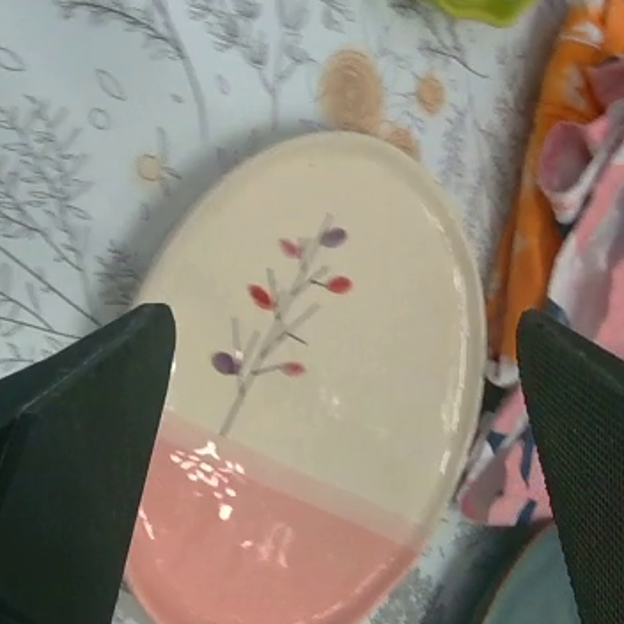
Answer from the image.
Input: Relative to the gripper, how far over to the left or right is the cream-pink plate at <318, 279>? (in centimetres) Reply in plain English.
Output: The lateral offset of the cream-pink plate at <318, 279> from the gripper fingertips is 1.1 centimetres left.
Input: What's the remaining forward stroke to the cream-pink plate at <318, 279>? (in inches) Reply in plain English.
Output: Ignoring sideways offset, the cream-pink plate at <318, 279> is ahead of the fingertips along the tool axis by 3.5 inches.
